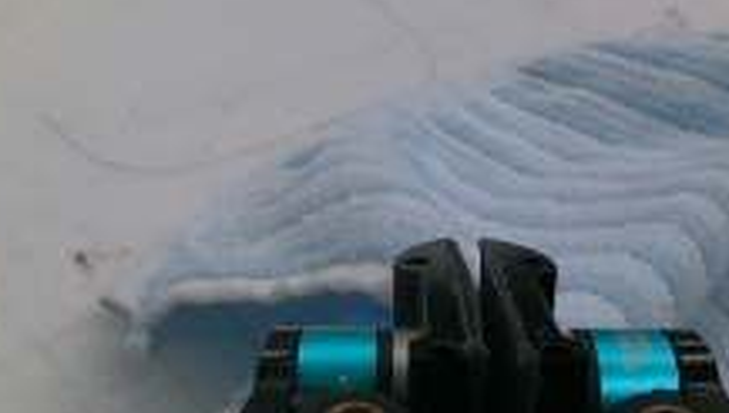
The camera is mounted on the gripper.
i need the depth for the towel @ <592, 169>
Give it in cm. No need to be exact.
21
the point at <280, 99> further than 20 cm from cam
yes
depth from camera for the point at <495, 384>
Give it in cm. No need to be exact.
9
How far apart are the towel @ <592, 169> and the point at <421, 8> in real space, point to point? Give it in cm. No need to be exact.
14
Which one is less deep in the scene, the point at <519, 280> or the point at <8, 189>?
point at <519, 280>
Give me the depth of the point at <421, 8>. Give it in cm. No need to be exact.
32
